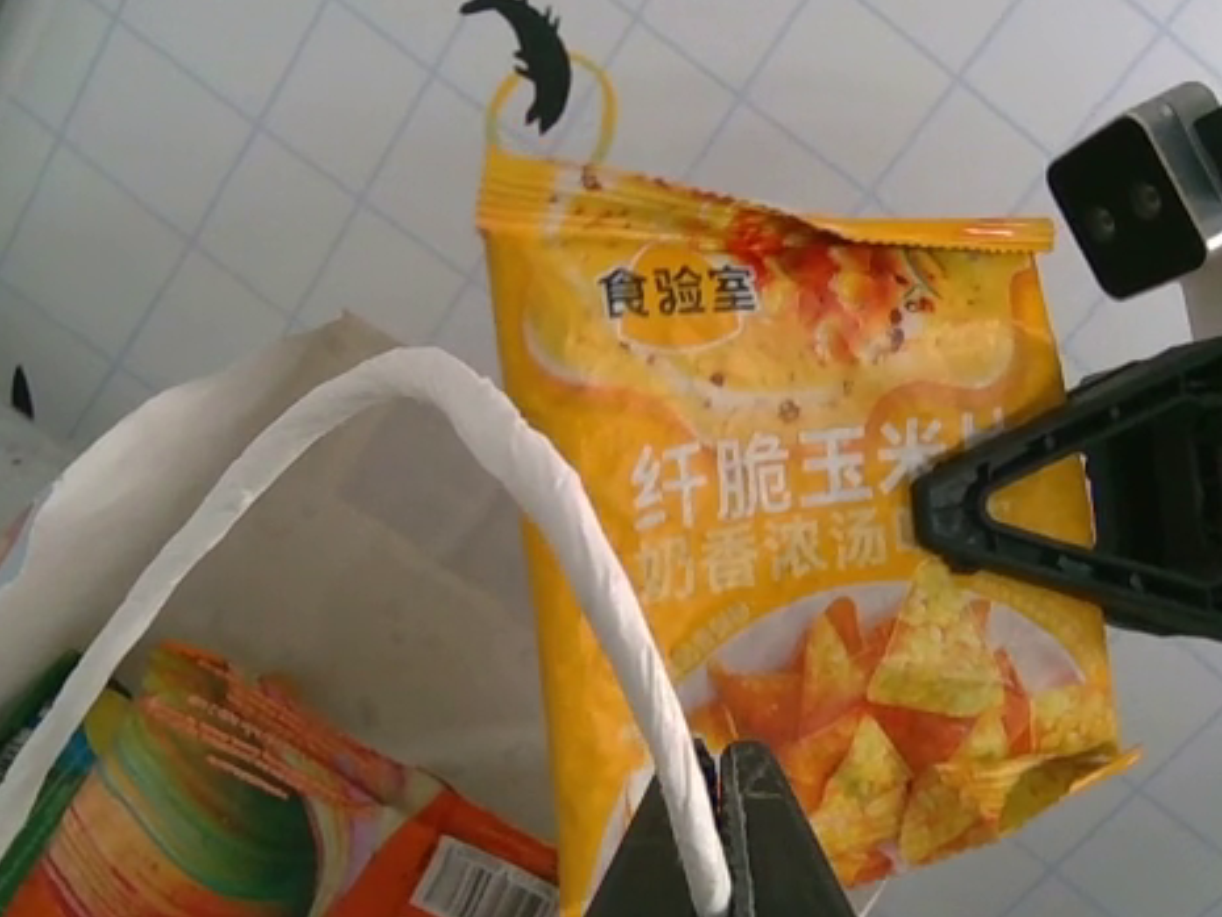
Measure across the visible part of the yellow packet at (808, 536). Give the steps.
Real size ≈ 13.7 cm
Edge pixels: (761, 205), (858, 881)
Size in pixels = √((858 − 761)² + (881 − 205)²) = 683 px
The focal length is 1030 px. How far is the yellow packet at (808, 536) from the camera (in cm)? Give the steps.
Depth = focal length × real size ÷ size in pixels = 1030 × 13.7 ÷ 683 = 20.7 cm
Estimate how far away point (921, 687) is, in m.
0.209
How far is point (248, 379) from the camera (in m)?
0.222
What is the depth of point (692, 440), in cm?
19.8
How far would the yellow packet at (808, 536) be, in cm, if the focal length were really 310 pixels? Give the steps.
Depth = focal length × real size ÷ size in pixels = 310 × 13.7 ÷ 683 = 6.2 cm
